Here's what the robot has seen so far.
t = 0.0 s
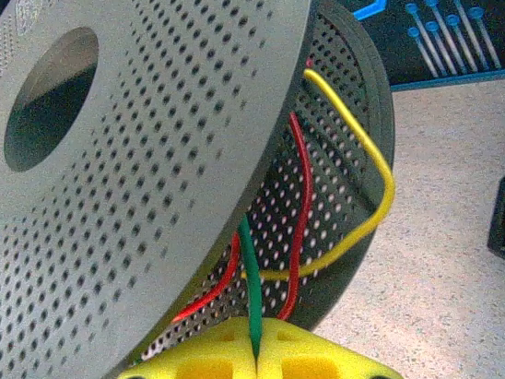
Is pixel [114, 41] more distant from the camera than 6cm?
Yes.
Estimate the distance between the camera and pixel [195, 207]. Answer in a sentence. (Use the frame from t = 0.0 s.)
Relative to the camera, pixel [195, 207] sits at a depth of 6.6cm.
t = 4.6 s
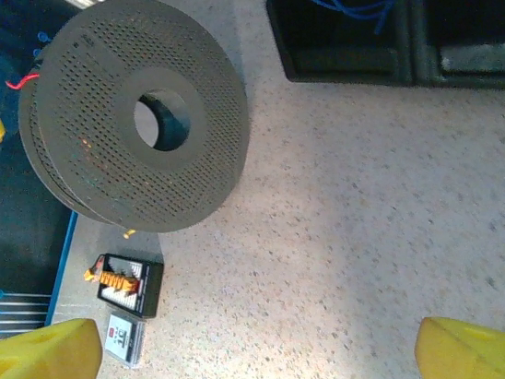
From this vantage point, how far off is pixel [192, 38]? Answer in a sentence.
The distance from the camera to pixel [192, 38] is 33.5cm.
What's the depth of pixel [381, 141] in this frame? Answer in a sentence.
In camera coordinates, pixel [381, 141] has a depth of 27.4cm.
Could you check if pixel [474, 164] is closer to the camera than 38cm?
Yes.
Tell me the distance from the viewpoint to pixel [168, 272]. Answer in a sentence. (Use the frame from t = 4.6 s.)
From where the picture was taken, pixel [168, 272] is about 43.8cm away.
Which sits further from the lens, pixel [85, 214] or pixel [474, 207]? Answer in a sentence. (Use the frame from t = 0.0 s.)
Between pixel [474, 207] and pixel [85, 214], the more distant from the lens is pixel [474, 207].
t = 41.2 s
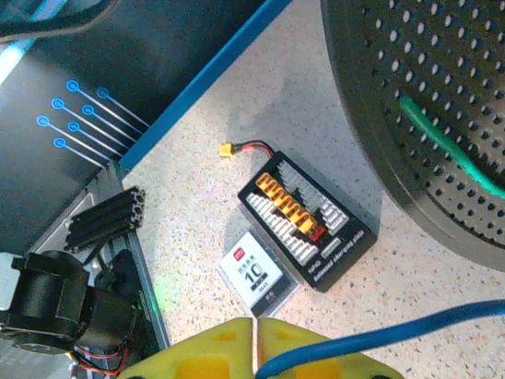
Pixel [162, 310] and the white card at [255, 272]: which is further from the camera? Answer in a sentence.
Between the white card at [255, 272] and pixel [162, 310], the one that lies farther from the camera is pixel [162, 310].
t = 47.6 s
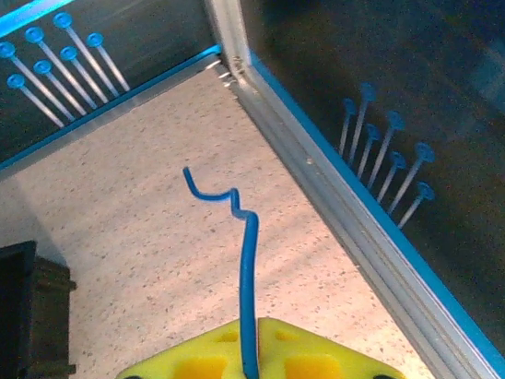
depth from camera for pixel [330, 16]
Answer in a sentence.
The range from the camera to pixel [330, 16] is 31.1cm.
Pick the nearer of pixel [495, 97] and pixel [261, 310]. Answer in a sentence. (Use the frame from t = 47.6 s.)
Comparing pixel [495, 97] and pixel [261, 310], the smaller distance from the camera belongs to pixel [495, 97].
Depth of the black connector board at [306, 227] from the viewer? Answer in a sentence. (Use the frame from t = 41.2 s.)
Along the camera's viewing axis, the black connector board at [306, 227] is 31.6cm out.
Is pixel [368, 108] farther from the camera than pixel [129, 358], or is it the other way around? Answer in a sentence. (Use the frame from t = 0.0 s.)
Checking pixel [368, 108] against pixel [129, 358], the farther from the camera turns out to be pixel [368, 108].
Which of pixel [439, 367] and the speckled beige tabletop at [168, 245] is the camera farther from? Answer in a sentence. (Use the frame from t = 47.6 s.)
Of pixel [439, 367] and the speckled beige tabletop at [168, 245], the more remote from the camera is the speckled beige tabletop at [168, 245].
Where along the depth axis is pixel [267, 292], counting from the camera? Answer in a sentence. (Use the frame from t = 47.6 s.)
The distance from the camera to pixel [267, 292] comes out to 38.2cm.
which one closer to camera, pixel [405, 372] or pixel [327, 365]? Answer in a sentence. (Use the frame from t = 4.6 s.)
Out of pixel [405, 372] and pixel [327, 365], closest to the camera is pixel [405, 372].
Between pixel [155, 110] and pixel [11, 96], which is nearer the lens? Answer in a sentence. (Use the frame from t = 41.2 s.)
Weighing pixel [11, 96] against pixel [155, 110] for camera distance, the nearer is pixel [11, 96].
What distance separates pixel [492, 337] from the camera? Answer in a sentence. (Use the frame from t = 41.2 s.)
Pixel [492, 337] lies at roughly 22.5cm from the camera.
